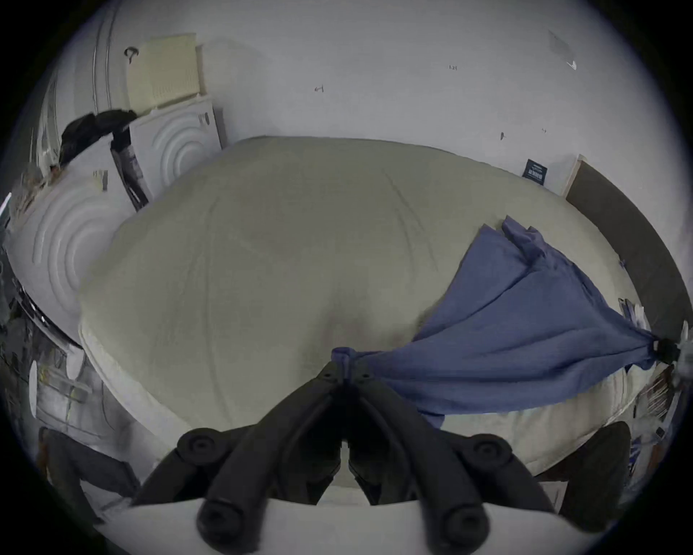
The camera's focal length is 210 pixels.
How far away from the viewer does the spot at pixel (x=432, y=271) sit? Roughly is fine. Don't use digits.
Twenty-eight centimetres.
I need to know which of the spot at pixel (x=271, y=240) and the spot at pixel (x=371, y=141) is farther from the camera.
The spot at pixel (x=371, y=141).
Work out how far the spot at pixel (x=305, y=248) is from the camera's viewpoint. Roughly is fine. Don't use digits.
Thirty centimetres.
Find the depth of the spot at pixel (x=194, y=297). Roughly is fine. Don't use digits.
Twenty-four centimetres.
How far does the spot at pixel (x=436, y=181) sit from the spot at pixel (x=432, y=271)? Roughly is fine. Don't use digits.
Thirty-six centimetres.
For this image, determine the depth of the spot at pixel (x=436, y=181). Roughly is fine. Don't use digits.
Forty-nine centimetres.
